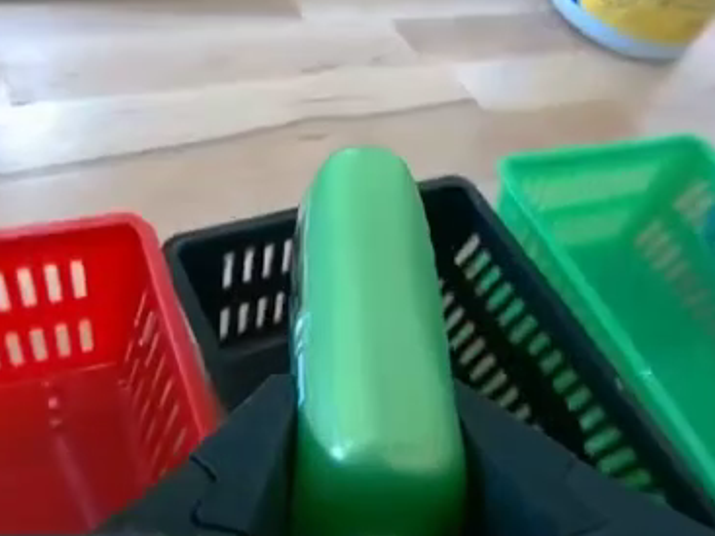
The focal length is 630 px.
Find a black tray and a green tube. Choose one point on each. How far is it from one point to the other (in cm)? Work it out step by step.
Black tray: at (530, 359), depth ~ 21.6 cm
Green tube: at (369, 386), depth ~ 8.3 cm
Difference in the image plane ~ 7.0 cm
Depth difference = 21.6 - 8.3 = 13.3 cm
Distance = sqrt(difference in the image plane**2 + depth difference**2) = sqrt(7.0**2 + 13.3**2) = 15.0 cm
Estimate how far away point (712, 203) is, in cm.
27.5
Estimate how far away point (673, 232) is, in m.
0.291
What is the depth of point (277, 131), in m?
0.343
